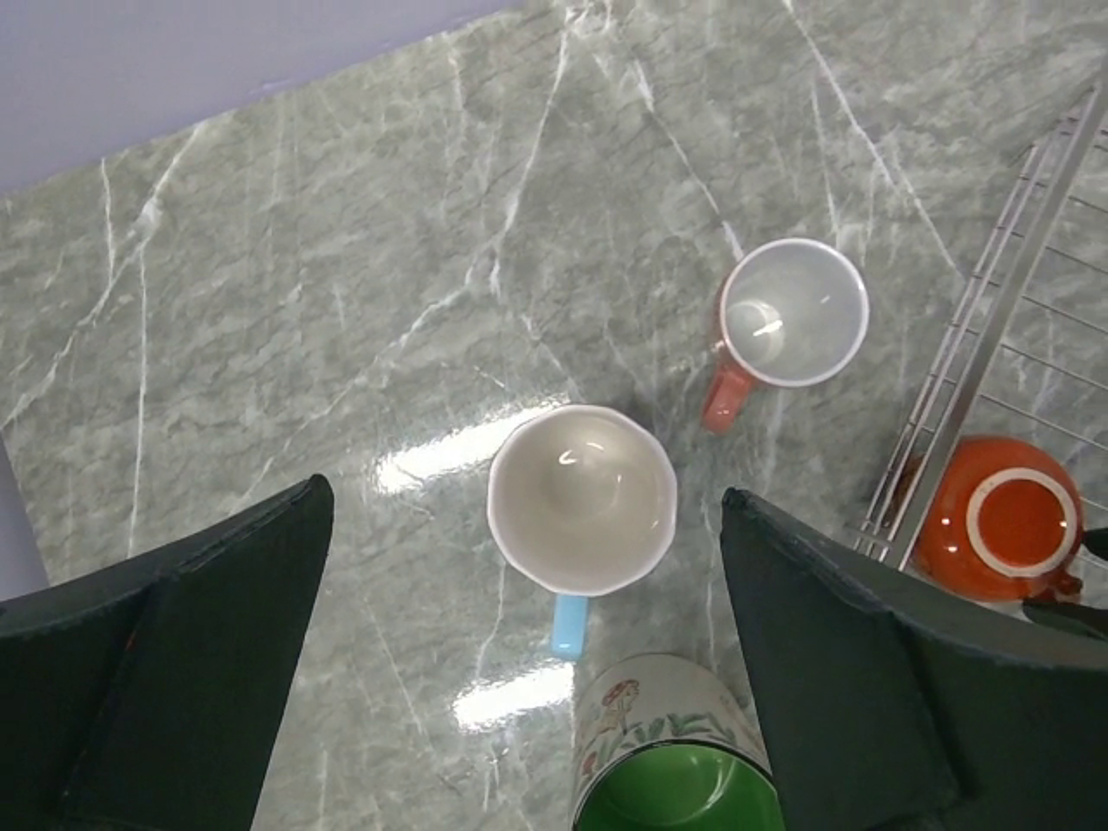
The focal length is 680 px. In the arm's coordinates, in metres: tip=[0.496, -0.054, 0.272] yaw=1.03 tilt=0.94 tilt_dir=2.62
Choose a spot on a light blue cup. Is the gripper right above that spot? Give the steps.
Light blue cup: at (582, 483)
Spot straight below the gripper: (551, 478)
Error right in the picture ≈ 0.014 m
Error up in the picture ≈ -0.002 m
Picture right, in the arm's axes = (cos(yaw), sin(yaw)) = (cos(1.03), sin(1.03)) = (0.515, 0.857)
Picture up, in the arm's axes = (-sin(yaw), cos(yaw)) = (-0.857, 0.515)
Move = error right × picture right + error up × picture up = 0.014 × (0.515, 0.857) + (-0.002) × (-0.857, 0.515) = (0.009, 0.011) m
Goal = tip + move = (0.496, -0.054) + (0.009, 0.011) = (0.505, -0.043) m
Distance to move = √(0.009² + 0.011²) = 0.014 m
Lined up (within 0.02 m)? 0.014 < 0.02, so yes
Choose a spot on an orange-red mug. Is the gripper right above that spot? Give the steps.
Orange-red mug: at (790, 319)
Spot straight below the gripper: (551, 478)
Error right in the picture ≈ 0.130 m
Error up in the picture ≈ 0.087 m
Picture right, in the arm's axes = (cos(yaw), sin(yaw)) = (cos(1.03), sin(1.03)) = (0.515, 0.857)
Picture up, in the arm's axes = (-sin(yaw), cos(yaw)) = (-0.857, 0.515)
Move = error right × picture right + error up × picture up = 0.130 × (0.515, 0.857) + 0.087 × (-0.857, 0.515) = (-0.008, 0.156) m
Goal = tip + move = (0.496, -0.054) + (-0.008, 0.156) = (0.488, 0.102) m
Distance to move = √((-0.008)² + 0.156²) = 0.156 m
Lined up (within 0.02 m)? 0.156 ≥ 0.02, so no
